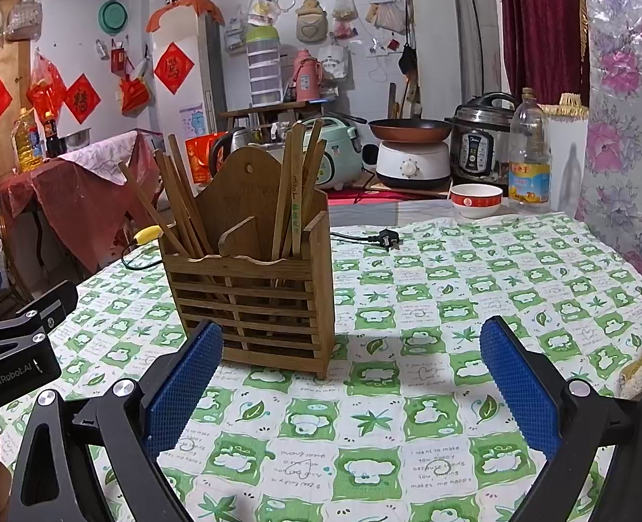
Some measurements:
Input: distance camera pixel column 389, row 290
(A) 0.69 metres (B) 0.40 metres (C) 0.23 metres (D) 0.13 metres
Output: B
Input: distance pixel column 283, row 38 and pixel column 496, row 119
(A) 0.93 metres (B) 2.05 metres (C) 1.38 metres (D) 0.62 metres
Output: B
Input: Going by depth from the camera, is pixel column 283, row 38 the nearer one relative to pixel column 496, row 119?
(A) No (B) Yes
Output: A
